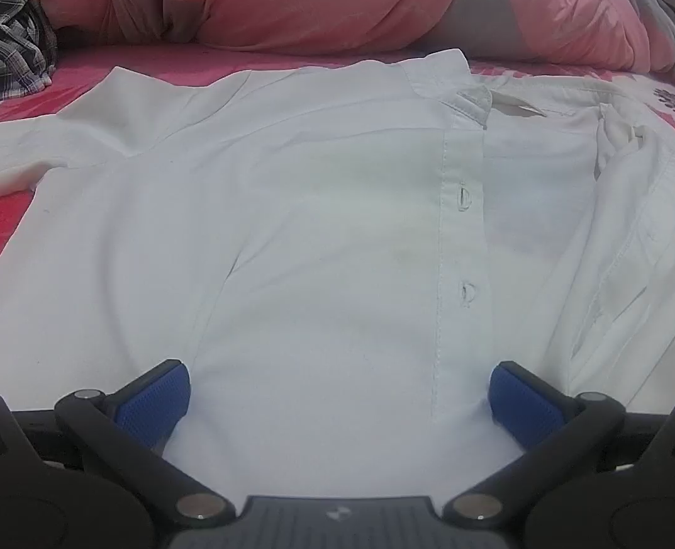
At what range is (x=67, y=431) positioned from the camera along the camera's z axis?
7.4cm

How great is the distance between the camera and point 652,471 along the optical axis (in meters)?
0.06

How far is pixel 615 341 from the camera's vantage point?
0.431 ft

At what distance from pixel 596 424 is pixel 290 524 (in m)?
0.06

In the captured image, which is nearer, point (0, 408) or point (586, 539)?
point (586, 539)

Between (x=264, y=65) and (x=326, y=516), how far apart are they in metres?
0.42

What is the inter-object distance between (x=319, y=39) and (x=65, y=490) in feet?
1.42

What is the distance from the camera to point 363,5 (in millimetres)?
390

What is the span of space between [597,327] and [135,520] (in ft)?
0.46

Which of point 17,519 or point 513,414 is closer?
point 17,519

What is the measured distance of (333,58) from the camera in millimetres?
424

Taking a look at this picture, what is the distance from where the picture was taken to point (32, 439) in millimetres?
73

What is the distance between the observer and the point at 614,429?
0.243 feet

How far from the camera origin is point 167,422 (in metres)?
0.11

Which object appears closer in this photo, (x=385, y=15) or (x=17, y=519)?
(x=17, y=519)

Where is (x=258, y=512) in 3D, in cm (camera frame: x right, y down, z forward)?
(-1.0, 3.1, 5.6)

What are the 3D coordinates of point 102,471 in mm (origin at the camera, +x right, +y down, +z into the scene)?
(-39, 33, 66)
